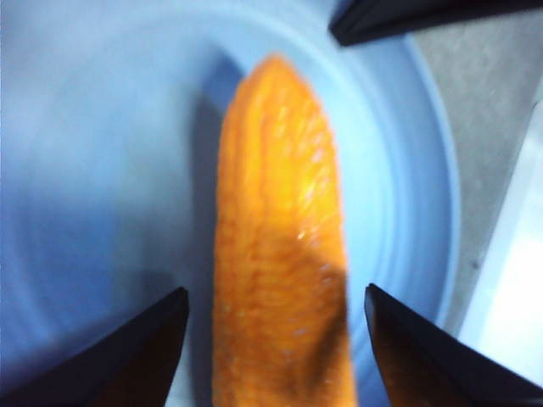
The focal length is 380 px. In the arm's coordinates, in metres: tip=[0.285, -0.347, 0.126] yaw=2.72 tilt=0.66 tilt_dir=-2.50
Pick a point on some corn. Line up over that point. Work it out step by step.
Corn: at (282, 354)
Spot straight below the gripper: (281, 296)
Gap right in the picture ≈ -0.001 m
Gap up in the picture ≈ -0.017 m
Picture right, in the arm's axes = (cos(yaw), sin(yaw)) = (cos(2.72), sin(2.72)) = (-0.912, 0.409)
Picture up, in the arm's axes = (-sin(yaw), cos(yaw)) = (-0.409, -0.912)
Move = gap right * picture right + gap up * picture up = -0.001 * (-0.912, 0.409) + (-0.017) * (-0.409, -0.912) = (0.008, 0.015) m
Goal = tip + move = (0.285, -0.347) + (0.008, 0.015) = (0.293, -0.332) m
Length of the move = sqrt(0.008^2 + 0.015^2) = 0.017 m
Lined up before moving (within 0.02 m)? 0.017 < 0.02, so yes
